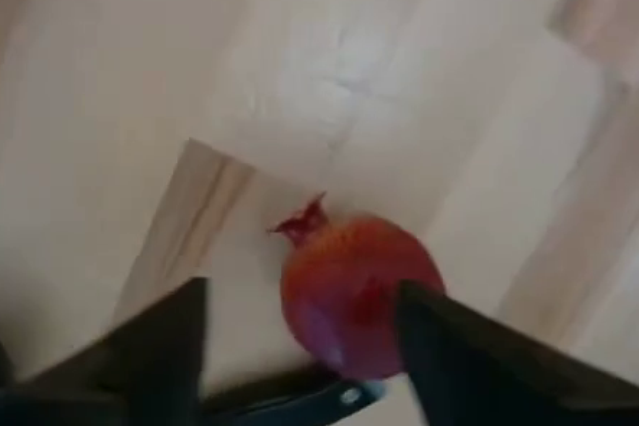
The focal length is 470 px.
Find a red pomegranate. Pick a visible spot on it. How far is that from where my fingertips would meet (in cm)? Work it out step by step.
Where the fingertips would meet: pixel (306, 298), depth ≈ 10.9 cm
Red pomegranate: pixel (352, 259), depth ≈ 12.3 cm
Forward = object depth - fingertip depth = 12.3 - 10.9 = 1.4 cm
Right of the fingertips ≈ 1.4 cm
Down from the fingertips ≈ -0.8 cm
Distance = √(forward² + right² + down²) = √(1.4² + 1.4² + (-0.8)²) = 2.1 cm
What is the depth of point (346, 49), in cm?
13.5
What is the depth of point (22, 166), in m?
0.13
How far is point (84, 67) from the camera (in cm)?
12.3
